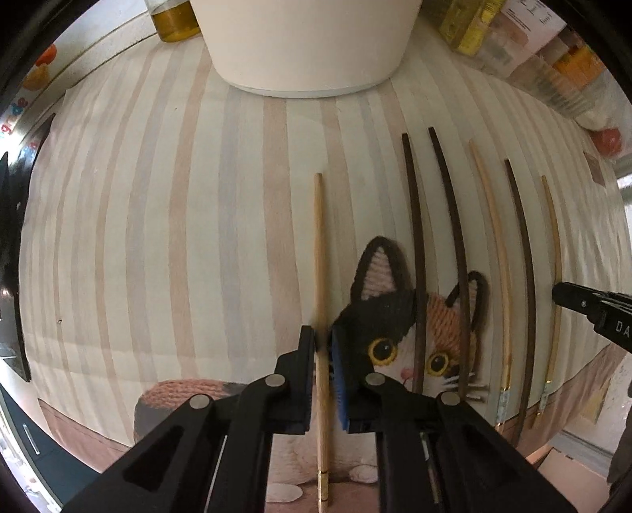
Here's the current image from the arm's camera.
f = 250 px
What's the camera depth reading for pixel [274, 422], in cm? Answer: 6.0
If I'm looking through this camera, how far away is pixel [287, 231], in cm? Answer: 11.9
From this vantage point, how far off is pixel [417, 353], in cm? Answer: 11.1
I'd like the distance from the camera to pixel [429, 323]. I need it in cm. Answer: 11.4
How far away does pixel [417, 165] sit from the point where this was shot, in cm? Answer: 12.4
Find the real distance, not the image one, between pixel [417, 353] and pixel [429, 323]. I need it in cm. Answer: 1.7
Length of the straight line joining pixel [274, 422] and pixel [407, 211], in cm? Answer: 11.3
